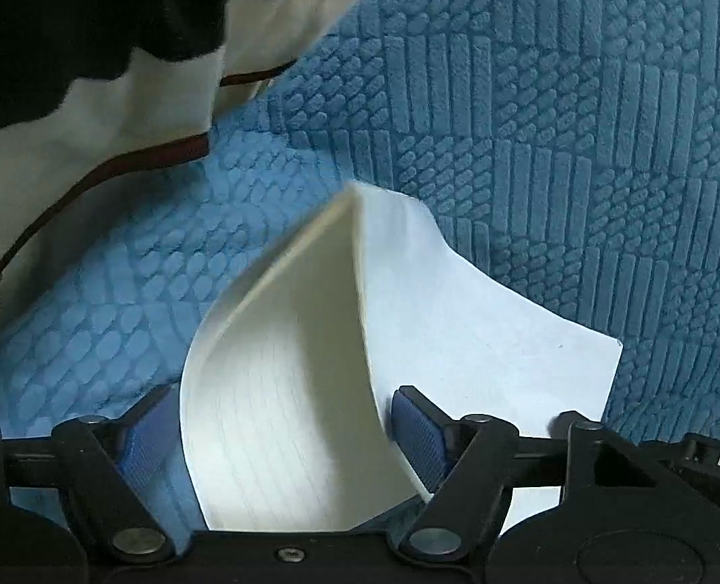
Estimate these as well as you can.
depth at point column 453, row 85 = 28 cm.
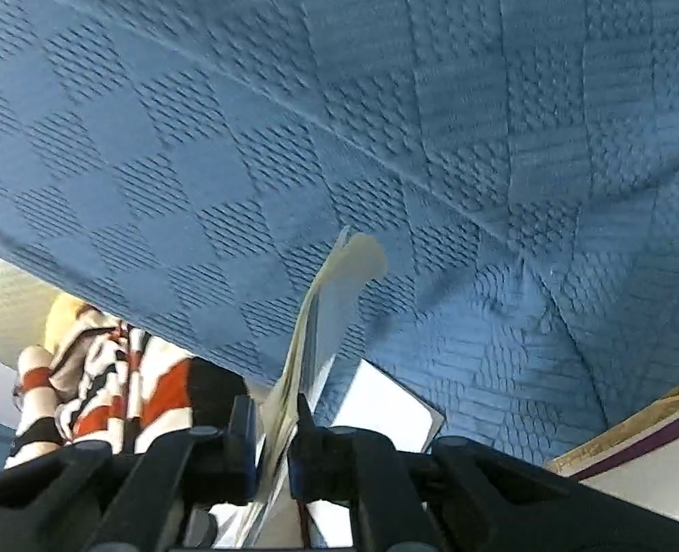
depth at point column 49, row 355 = 154 cm.
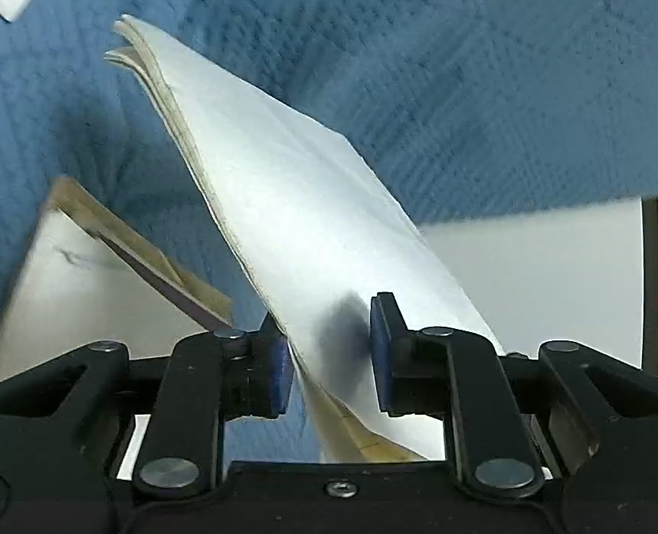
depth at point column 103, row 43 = 32 cm.
